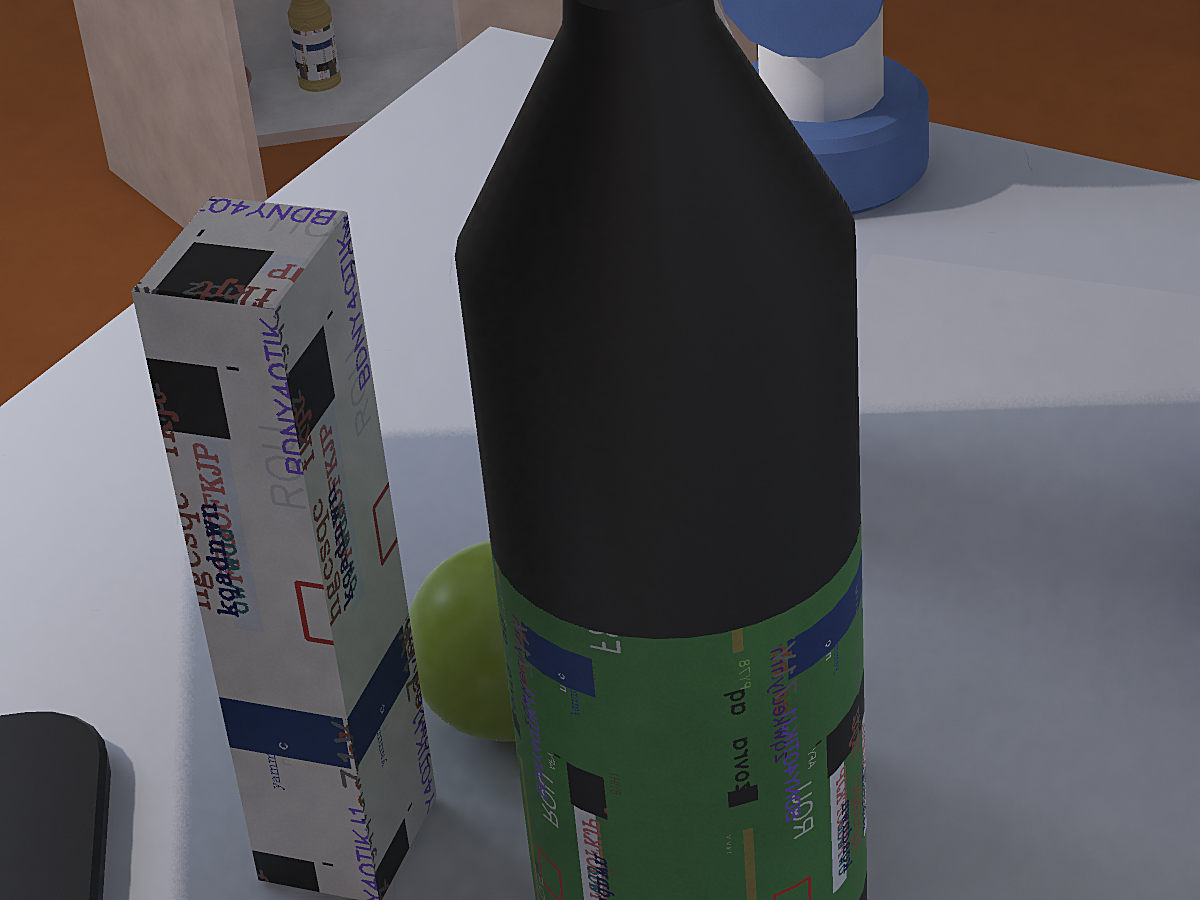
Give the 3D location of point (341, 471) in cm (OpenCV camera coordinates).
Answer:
(-6.7, 0.6, 65.8)

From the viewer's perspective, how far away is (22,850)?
29.13 inches

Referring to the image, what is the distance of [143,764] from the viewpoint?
0.781 metres

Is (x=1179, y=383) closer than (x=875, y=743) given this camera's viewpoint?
No

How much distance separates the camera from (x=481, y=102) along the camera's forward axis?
1106 millimetres

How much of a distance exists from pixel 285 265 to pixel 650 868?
0.170 metres

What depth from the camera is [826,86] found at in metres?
0.990

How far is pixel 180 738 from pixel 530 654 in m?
0.227

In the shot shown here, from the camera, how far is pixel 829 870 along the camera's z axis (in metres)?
0.634

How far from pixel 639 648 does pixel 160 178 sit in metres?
2.251

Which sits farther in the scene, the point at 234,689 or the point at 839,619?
the point at 234,689

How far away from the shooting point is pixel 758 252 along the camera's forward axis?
52.8 cm

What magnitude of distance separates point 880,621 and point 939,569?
32 millimetres

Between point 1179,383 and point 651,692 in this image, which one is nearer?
point 651,692

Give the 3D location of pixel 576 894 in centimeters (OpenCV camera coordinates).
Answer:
(-0.6, 11.1, 63.6)

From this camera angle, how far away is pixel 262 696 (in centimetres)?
68.9

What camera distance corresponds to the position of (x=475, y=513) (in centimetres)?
87.0
